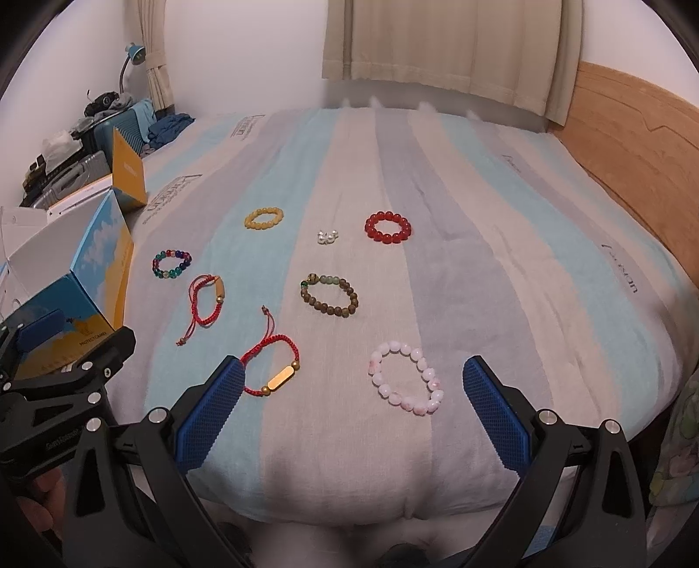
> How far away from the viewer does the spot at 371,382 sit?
Somewhere near 23.5 centimeters.
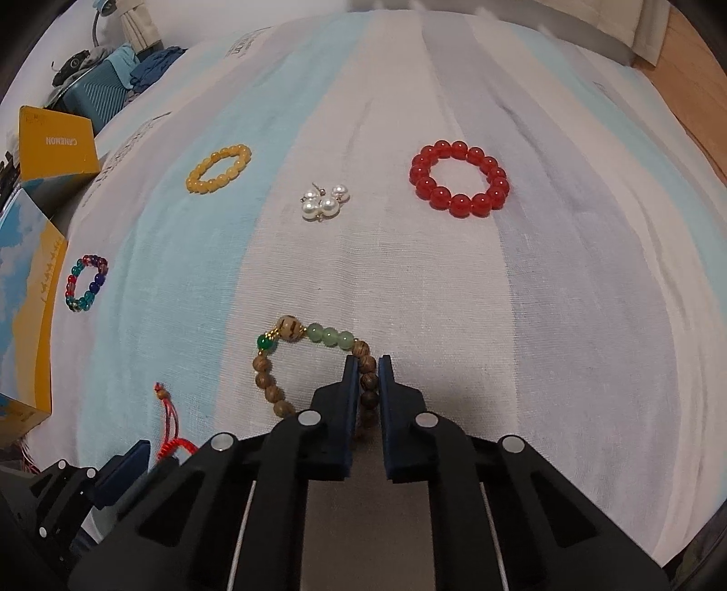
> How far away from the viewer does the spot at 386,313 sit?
Somewhere near 13.5 centimeters.
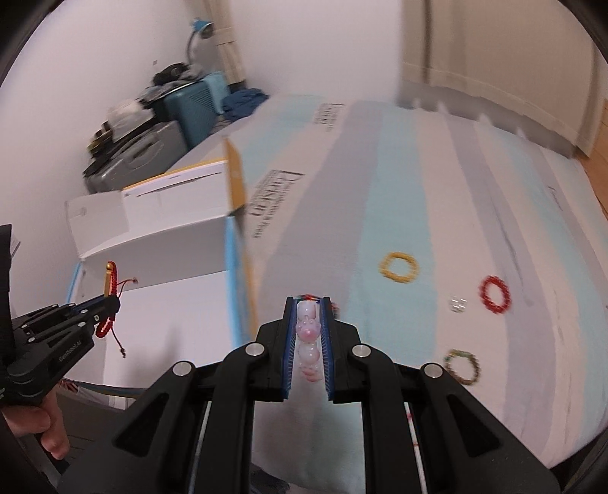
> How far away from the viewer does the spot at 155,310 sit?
Somewhere near 35.3 centimeters.
